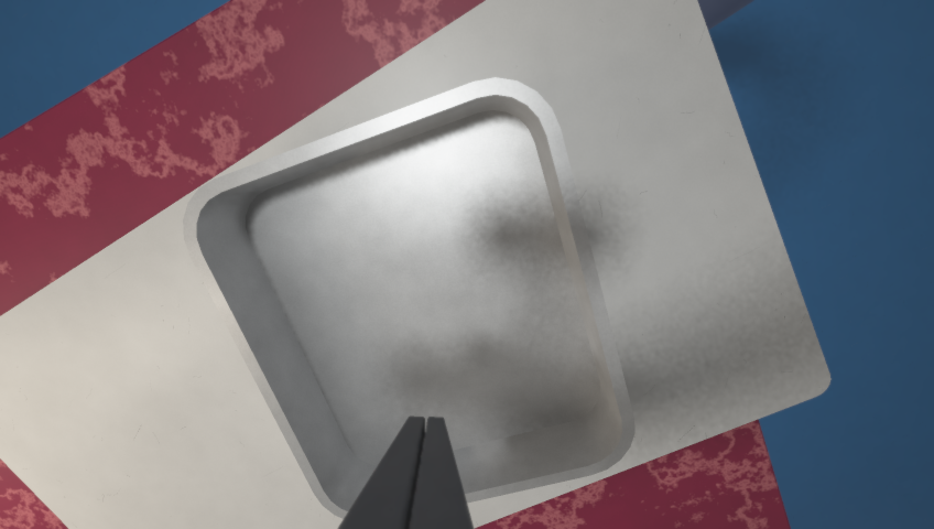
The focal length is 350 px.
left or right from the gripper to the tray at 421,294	Left.
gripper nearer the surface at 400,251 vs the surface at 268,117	The surface at 400,251.
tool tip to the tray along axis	99mm.
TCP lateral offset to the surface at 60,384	Left: 260mm.
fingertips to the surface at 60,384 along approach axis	117mm.
